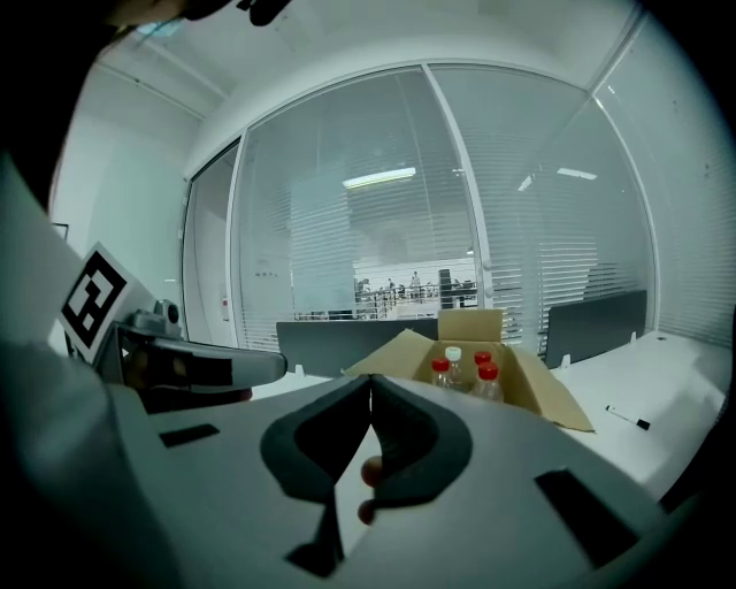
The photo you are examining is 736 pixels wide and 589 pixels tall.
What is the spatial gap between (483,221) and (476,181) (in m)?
0.170

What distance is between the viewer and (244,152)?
85.2cm

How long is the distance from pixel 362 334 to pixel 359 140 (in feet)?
2.830

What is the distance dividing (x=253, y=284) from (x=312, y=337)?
492 millimetres

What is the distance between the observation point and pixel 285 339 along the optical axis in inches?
28.46

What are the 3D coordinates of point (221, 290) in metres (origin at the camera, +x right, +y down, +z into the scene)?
(-1.792, 0.029, 1.717)

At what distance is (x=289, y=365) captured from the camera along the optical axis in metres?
0.725

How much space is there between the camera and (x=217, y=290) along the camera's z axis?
1.680 metres

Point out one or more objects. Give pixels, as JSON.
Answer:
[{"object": "box", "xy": [530, 391]}]

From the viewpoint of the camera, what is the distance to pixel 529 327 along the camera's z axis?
1.652ft

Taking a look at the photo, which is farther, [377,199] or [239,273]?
[239,273]

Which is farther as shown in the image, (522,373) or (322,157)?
(322,157)

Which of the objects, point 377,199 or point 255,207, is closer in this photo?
point 377,199

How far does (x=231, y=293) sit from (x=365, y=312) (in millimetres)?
799

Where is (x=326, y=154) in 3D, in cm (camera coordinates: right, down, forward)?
(-21.4, -65.1, 71.1)

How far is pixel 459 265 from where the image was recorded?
59.8 cm

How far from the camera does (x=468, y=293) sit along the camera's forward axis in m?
0.594

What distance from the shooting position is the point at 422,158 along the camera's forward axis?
605mm
